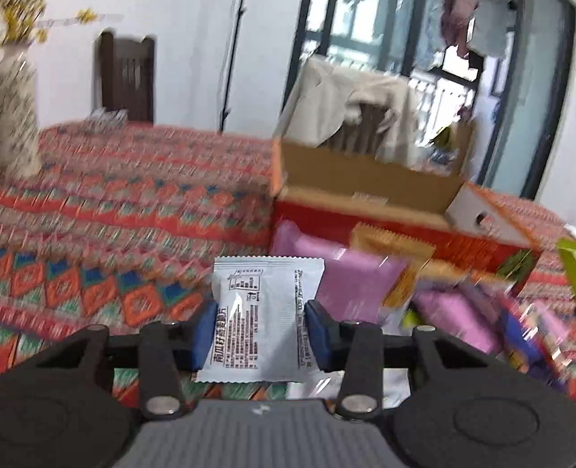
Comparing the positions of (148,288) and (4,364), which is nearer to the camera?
(4,364)

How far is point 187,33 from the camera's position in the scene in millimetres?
1453

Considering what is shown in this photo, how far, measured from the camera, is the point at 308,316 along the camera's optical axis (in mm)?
137

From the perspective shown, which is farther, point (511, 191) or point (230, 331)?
point (511, 191)

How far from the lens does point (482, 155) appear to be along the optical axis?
3216 mm

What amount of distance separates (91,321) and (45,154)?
0.390 metres

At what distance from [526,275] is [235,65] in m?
1.714

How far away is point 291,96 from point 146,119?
0.563 metres

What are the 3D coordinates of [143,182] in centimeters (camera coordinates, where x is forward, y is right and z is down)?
(41.5, -19.1, -6.8)

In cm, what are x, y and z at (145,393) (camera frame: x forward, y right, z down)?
(6.1, -2.9, 3.4)

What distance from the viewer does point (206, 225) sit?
352 millimetres

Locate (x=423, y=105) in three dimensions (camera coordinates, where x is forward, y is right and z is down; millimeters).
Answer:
(3698, 1686, -1549)

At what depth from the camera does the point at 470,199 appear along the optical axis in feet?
1.594

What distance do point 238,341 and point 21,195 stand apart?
0.360 meters

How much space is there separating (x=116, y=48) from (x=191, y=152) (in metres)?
0.465

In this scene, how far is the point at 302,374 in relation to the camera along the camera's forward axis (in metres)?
0.131

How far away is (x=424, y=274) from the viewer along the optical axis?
0.256 metres

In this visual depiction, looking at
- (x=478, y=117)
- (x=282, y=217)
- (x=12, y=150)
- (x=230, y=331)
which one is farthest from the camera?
(x=478, y=117)

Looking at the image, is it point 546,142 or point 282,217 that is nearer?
point 282,217

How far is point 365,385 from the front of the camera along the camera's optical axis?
6.9 cm

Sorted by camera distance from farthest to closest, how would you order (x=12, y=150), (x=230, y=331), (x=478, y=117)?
(x=478, y=117)
(x=12, y=150)
(x=230, y=331)

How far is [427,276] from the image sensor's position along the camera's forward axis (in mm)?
256

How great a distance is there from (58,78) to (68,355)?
2.433ft
